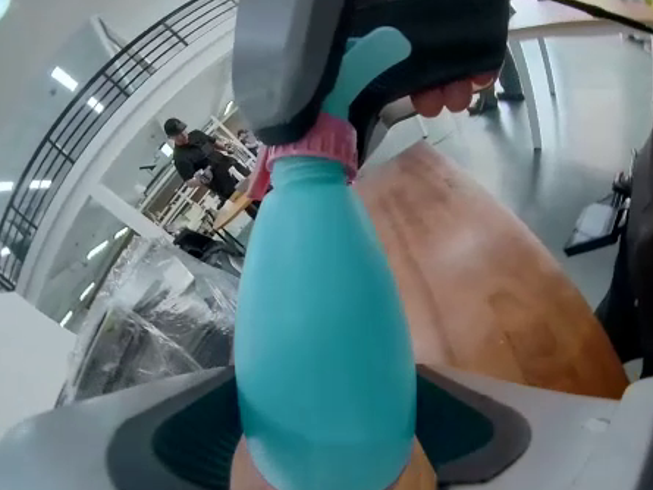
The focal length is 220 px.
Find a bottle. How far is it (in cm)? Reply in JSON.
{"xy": [323, 358], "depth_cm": 5.4}
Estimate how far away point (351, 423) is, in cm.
5.1
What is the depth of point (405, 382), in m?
0.060
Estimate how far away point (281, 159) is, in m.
0.062
